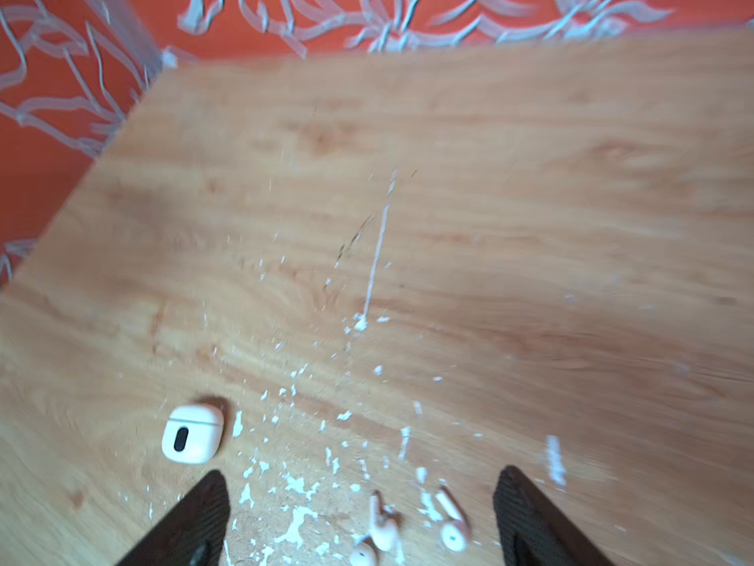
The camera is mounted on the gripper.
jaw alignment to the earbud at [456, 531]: 2.5 inches to the right, 5.8 inches down
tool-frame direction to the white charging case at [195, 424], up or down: down
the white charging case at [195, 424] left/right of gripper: left
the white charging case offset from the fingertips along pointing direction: 6.1 inches
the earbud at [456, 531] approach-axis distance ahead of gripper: 2.8 inches
